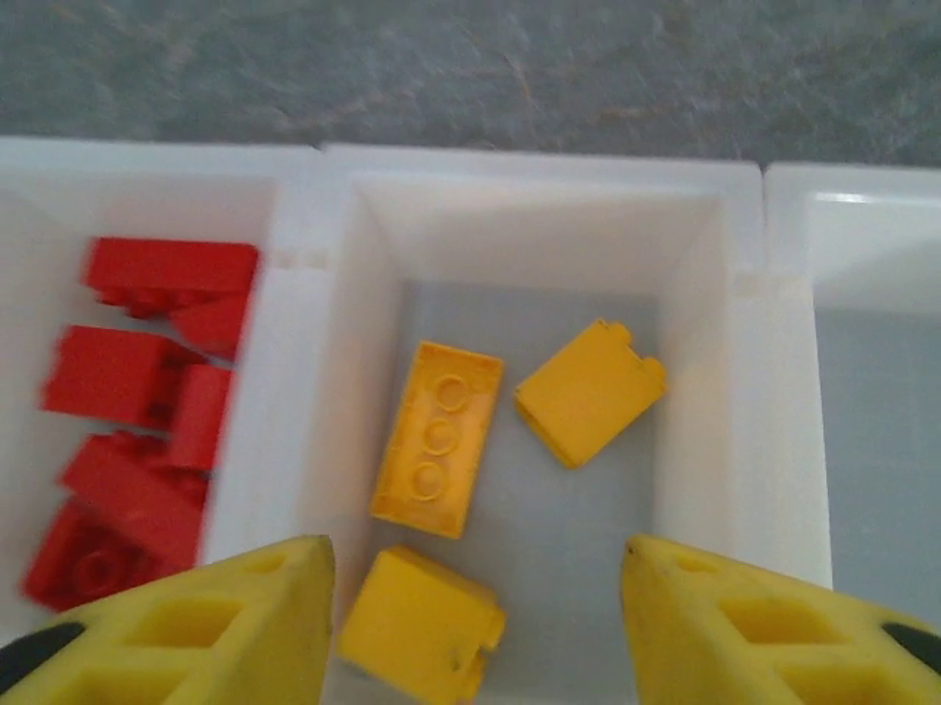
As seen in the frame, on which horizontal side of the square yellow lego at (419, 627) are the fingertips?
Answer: right
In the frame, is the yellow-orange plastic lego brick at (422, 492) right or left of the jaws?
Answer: left
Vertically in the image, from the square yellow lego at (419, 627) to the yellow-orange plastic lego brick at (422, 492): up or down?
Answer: up
